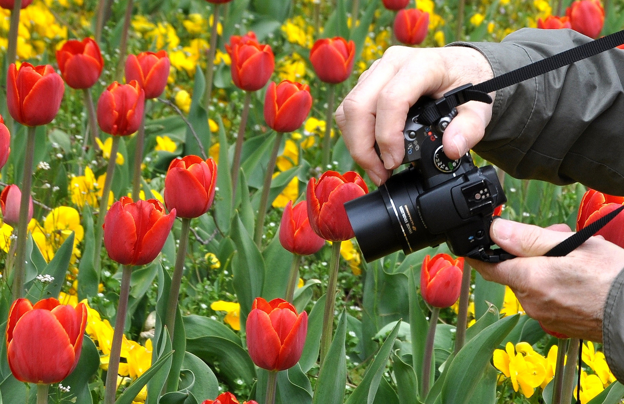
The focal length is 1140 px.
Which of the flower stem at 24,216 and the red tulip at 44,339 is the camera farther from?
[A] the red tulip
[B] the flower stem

B

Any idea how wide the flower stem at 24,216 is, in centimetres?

0.8 cm.

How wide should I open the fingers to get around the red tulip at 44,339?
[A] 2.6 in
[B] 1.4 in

A

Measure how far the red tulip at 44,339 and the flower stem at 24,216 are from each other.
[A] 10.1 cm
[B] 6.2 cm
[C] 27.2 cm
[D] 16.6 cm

C

